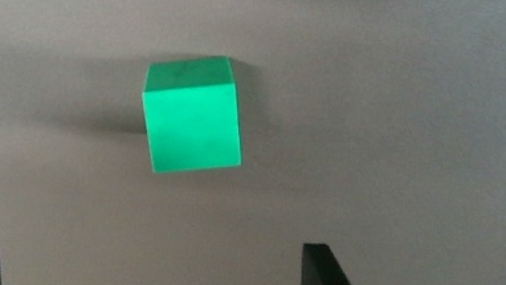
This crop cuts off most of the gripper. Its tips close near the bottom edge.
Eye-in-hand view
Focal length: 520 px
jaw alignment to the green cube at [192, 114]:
Right by 0.01 m, up by 0.05 m
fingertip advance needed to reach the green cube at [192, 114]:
0.03 m
